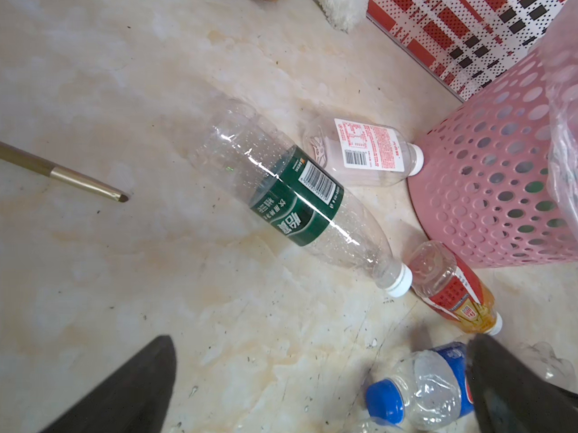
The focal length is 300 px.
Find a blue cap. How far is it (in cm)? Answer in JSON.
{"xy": [383, 393], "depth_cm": 25.3}
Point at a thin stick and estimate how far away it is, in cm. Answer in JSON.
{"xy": [58, 171], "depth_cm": 19.5}
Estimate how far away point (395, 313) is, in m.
0.323
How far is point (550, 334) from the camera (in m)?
0.495
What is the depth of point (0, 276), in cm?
16.9
